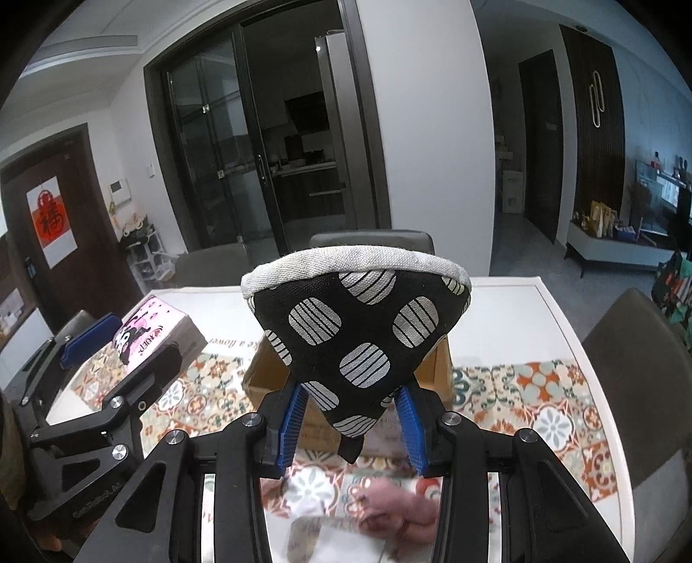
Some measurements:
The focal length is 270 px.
Q1. how far is it the surface at (234, 278) to the surface at (298, 195)
(in meters) Format: JSON
A1. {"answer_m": 2.864}

Q2. hey which is further back, the surface at (298, 195) or the surface at (408, 521)
Format: JSON
A2. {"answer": "surface at (298, 195)"}

Q3. Range to the surface at (234, 278)? (in meters) Format: JSON
A3. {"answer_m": 0.837}

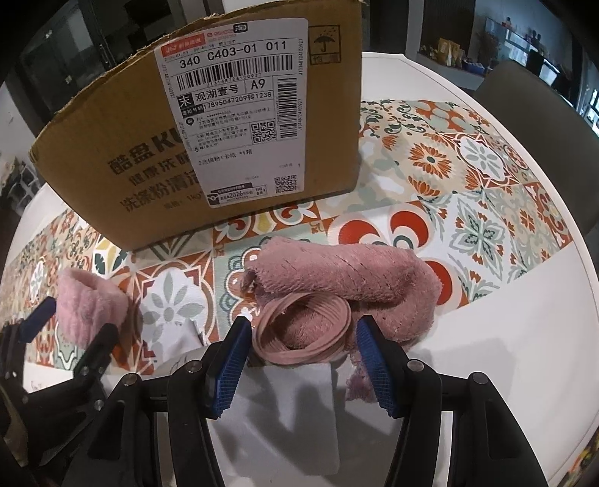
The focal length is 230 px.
Q4. how far is it the surface at (311, 340) to the surface at (252, 132)
(in meters) Format: JSON
A4. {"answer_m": 0.124}

Q5. hey which is further back, the surface at (252, 132) or the surface at (477, 242)
Format: JSON
A5. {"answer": "surface at (477, 242)"}

Q6. Range to the surface at (475, 229)? (in meters) Format: JSON
A6. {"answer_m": 0.166}

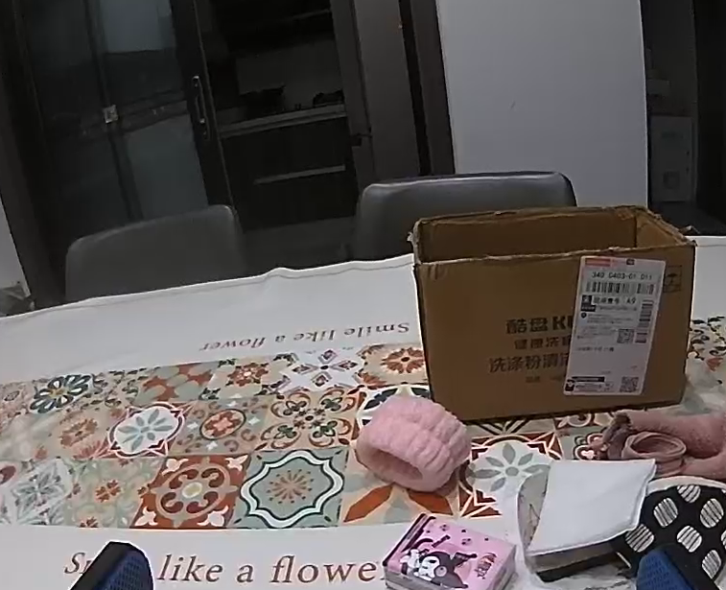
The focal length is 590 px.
Q7. how far is it the surface at (561, 89) to the surface at (508, 456)
(in meters) Format: JSON
A7. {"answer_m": 1.389}

Q8. hey which is further back, the surface at (2, 211) or the surface at (561, 89)
Format: JSON
A8. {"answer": "surface at (2, 211)"}

Q9. Range to the surface at (660, 57)? (in meters) Format: JSON
A9. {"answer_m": 3.430}

